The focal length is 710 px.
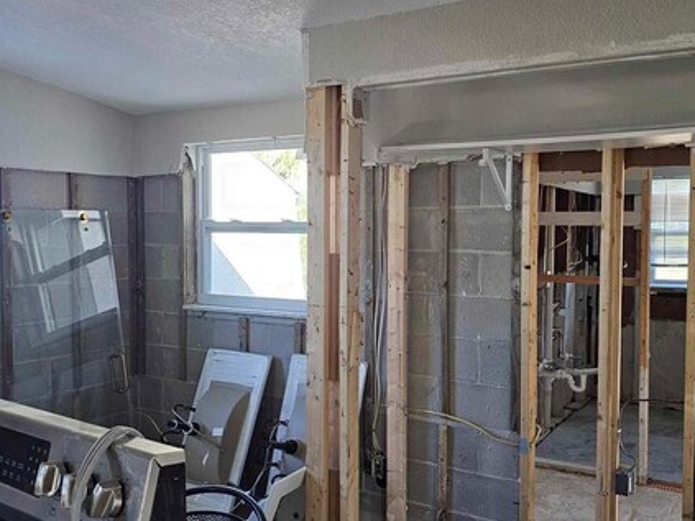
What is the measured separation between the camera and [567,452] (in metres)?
5.18

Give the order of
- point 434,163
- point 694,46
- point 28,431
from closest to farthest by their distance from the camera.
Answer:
point 28,431 < point 694,46 < point 434,163

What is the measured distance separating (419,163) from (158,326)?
2190 millimetres

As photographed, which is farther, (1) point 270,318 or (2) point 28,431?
(1) point 270,318

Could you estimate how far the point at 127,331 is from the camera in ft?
15.7

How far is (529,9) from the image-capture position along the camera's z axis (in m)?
2.41

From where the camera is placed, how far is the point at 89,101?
4.56 metres

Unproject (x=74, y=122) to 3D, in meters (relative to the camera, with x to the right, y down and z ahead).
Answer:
(-1.69, -0.86, 4.46)

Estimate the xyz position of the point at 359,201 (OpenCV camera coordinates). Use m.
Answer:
(0.05, -0.24, 2.91)

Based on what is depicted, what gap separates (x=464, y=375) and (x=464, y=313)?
12.8 inches

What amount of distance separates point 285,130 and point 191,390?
177 cm

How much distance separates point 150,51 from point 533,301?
2226 millimetres

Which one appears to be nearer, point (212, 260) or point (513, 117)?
point (513, 117)

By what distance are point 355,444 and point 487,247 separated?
1.22 meters

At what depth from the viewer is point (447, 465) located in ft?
12.1

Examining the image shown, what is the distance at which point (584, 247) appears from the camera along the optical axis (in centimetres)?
546

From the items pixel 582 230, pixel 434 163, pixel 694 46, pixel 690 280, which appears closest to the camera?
pixel 694 46

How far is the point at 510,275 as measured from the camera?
3.48 m

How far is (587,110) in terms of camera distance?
2.91m

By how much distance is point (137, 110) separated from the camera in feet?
15.4

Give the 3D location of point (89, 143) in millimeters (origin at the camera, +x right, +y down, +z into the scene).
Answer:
(-1637, -741, 4550)

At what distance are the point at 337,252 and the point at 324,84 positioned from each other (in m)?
0.68

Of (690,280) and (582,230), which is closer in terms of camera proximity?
(690,280)
